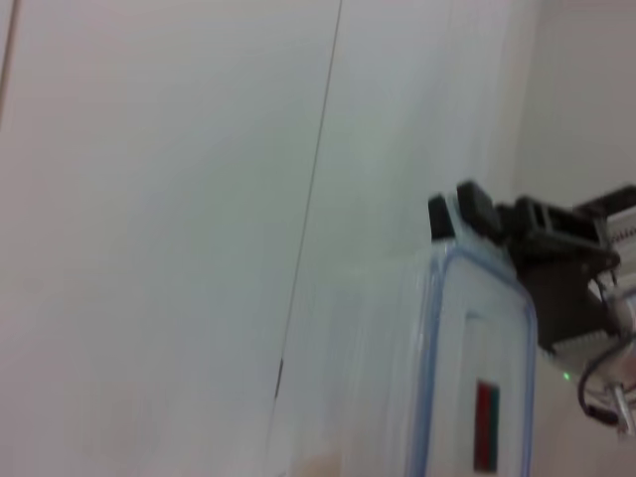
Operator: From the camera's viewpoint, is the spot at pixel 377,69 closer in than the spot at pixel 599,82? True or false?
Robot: true
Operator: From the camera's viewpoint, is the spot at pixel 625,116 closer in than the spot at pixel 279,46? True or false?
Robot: false
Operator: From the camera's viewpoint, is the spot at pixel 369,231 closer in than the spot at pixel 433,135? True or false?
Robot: true
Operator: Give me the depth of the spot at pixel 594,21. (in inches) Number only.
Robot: 58.5
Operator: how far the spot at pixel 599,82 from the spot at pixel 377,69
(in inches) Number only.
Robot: 37.8
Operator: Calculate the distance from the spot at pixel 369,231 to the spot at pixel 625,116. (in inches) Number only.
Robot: 37.7
